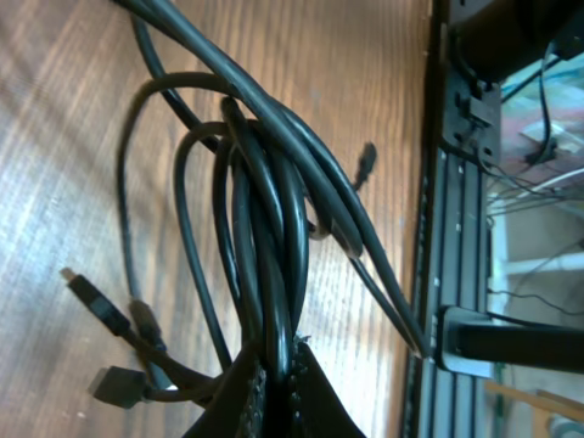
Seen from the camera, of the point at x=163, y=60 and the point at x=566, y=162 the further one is the point at x=566, y=162.
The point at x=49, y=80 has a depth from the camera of 0.220 metres.
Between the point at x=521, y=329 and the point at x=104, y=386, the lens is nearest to the point at x=104, y=386.
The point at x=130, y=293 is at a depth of 0.219 metres.
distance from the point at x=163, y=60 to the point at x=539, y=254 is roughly 1.683 metres
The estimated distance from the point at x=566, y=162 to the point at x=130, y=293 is 1.673 metres.
